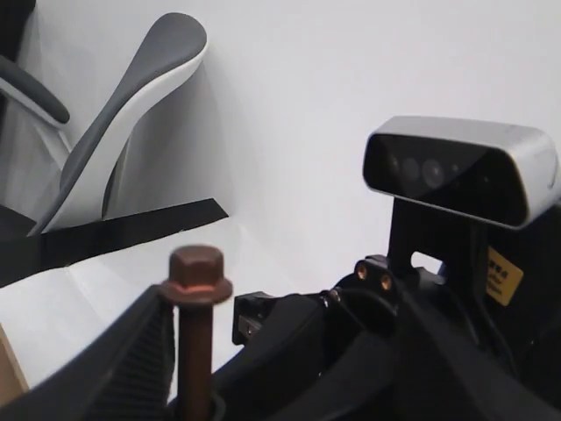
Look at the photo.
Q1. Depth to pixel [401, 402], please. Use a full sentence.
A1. The distance between the lens and pixel [401, 402] is 12.2 centimetres.

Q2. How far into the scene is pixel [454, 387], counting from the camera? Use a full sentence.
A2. From where the picture was taken, pixel [454, 387] is about 10.1 centimetres away.

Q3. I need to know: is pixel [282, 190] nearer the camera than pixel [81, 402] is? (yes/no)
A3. No.

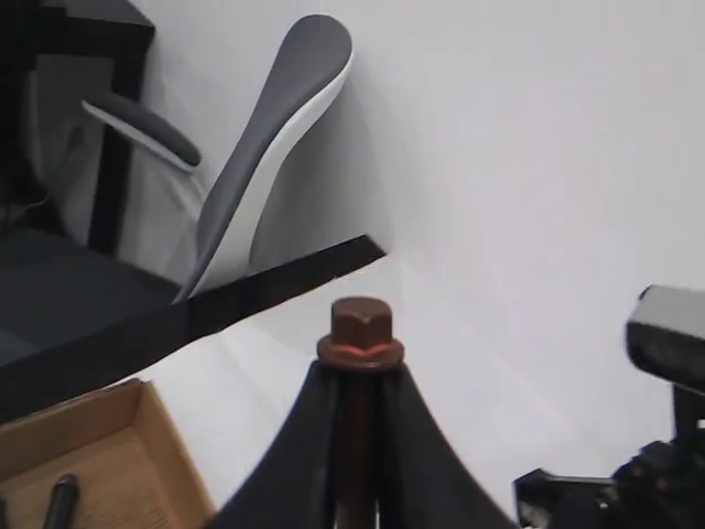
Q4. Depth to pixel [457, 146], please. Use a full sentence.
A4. The distance between the lens and pixel [457, 146] is 58.7 centimetres.

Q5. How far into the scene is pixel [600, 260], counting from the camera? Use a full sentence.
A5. From where the picture was taken, pixel [600, 260] is about 51.2 centimetres away.

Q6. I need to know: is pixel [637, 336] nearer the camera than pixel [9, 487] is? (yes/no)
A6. Yes.

